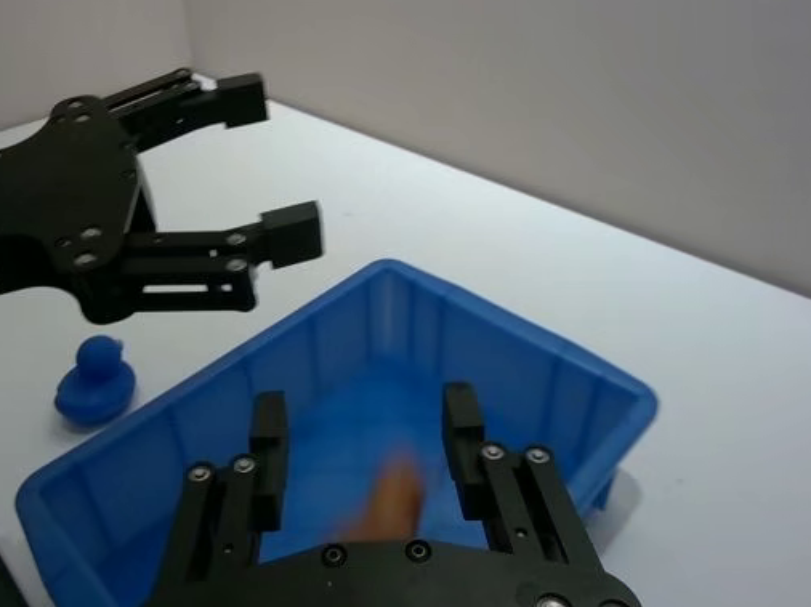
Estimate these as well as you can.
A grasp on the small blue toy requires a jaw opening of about 4.1 centimeters.
